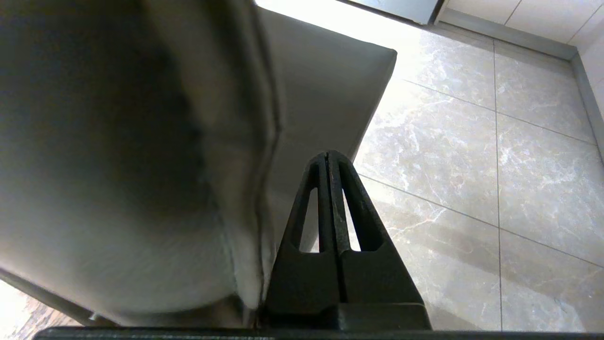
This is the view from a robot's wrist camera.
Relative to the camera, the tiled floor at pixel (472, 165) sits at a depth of 43.7 inches.
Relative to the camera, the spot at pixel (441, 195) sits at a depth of 39.7 inches.
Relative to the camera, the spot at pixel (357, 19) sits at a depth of 64.2 inches.
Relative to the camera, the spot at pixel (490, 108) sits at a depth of 52.1 inches.
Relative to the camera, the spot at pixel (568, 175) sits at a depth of 44.8 inches.
